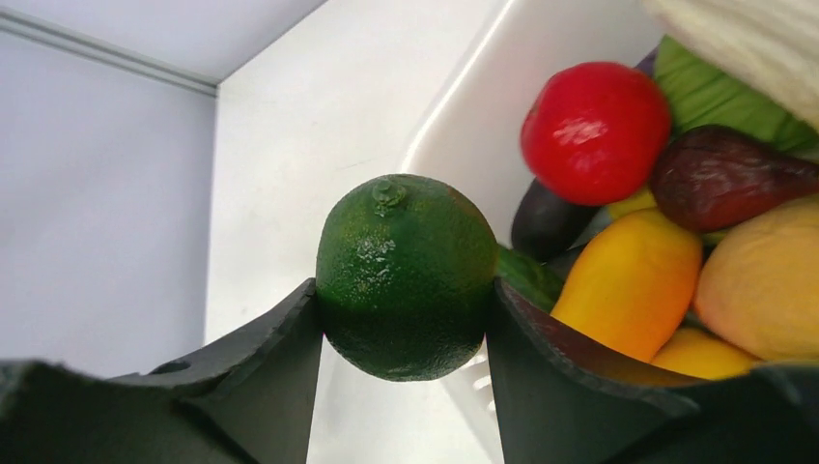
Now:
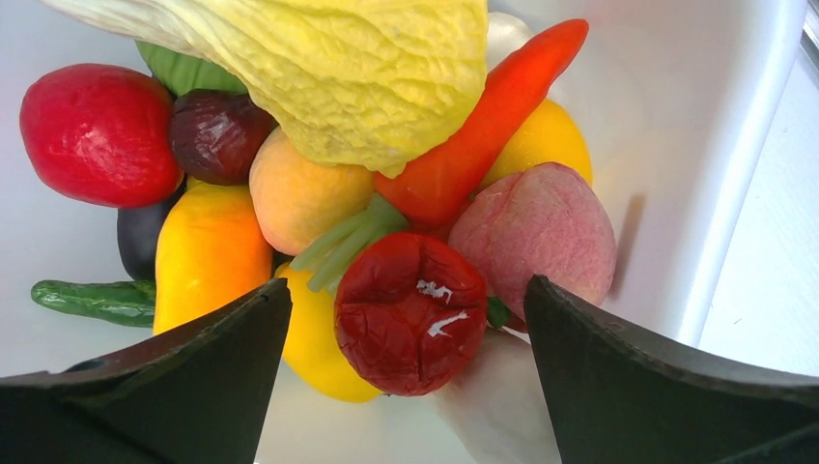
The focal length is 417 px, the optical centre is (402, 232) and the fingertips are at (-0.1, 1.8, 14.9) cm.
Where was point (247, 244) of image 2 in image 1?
[679, 301]
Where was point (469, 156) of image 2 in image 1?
out of view
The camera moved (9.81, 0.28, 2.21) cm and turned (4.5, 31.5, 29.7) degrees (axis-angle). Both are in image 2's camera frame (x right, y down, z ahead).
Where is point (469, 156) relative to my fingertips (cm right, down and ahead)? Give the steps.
In image 1: out of view, so can't triangulate
Depth by eye: about 18.0 cm
Right of the camera = (x - centre x) * depth / focal length = (469 - 402) * 18.0 / 417 = 2.9 cm
Down from the camera = (y - centre y) * depth / focal length = (156 - 232) * 18.0 / 417 = -3.3 cm
From the fingertips = (right, down, depth) - fingertips = (2.9, -3.3, 18.0) - (-0.1, 1.8, 14.9) = (3.0, -5.1, 3.1) cm
Would closing now pinch that exact spot? no
